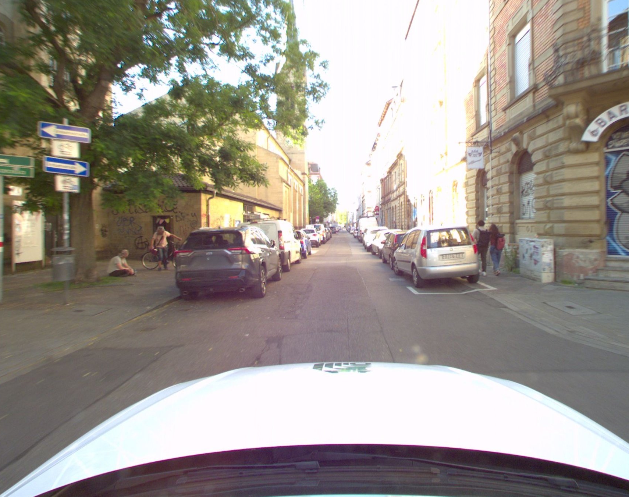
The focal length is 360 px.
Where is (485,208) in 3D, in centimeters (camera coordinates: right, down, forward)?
(737, -170, 1481)

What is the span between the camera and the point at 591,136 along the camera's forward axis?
7690 millimetres

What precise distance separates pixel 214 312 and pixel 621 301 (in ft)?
25.9

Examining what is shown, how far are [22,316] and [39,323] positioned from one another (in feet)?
2.51

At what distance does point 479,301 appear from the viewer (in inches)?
293

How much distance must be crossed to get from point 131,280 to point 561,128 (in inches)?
483

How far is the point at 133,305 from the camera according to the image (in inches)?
303

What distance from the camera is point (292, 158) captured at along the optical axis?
6008 centimetres

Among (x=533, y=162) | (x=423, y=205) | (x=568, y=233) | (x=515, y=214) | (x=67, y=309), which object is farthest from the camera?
(x=423, y=205)

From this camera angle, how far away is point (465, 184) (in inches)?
627

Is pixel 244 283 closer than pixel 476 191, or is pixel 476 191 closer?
pixel 244 283

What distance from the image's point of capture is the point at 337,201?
257 ft

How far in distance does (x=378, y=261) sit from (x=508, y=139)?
8218 mm

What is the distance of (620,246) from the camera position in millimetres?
7992

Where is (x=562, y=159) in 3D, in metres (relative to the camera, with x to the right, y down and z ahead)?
(6.23, -2.22, 8.43)

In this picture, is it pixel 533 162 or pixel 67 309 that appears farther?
pixel 533 162

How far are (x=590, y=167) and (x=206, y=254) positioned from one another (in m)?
9.06

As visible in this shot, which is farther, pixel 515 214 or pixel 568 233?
pixel 515 214

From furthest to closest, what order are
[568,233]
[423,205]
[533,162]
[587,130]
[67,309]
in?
[423,205], [533,162], [568,233], [587,130], [67,309]

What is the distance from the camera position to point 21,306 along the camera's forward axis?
7470 millimetres

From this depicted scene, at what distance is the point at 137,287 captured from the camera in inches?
385

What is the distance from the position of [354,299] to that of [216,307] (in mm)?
2933

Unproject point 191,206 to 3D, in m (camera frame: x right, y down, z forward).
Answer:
(-5.69, -1.98, 16.99)
